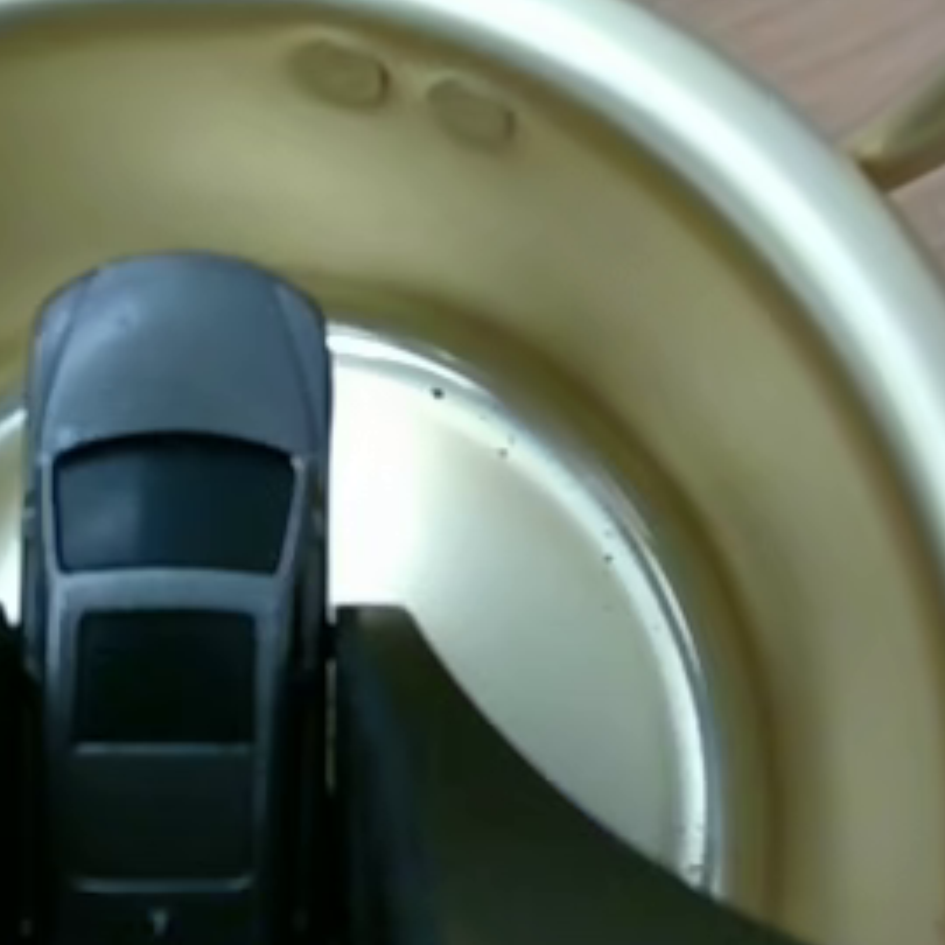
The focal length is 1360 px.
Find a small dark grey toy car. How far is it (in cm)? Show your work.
Location: (173, 645)
Edges: (29, 663), (323, 670)
Size in the image = √((323 − 29)² + (670 − 663)²) = 294 px
Real size ≈ 2.2 cm
Depth = focal length × real size ÷ size in the image = 1360 × 2.2 ÷ 294 = 10.2 cm
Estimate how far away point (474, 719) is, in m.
0.091
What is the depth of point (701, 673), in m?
0.155
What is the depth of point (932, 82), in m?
0.192
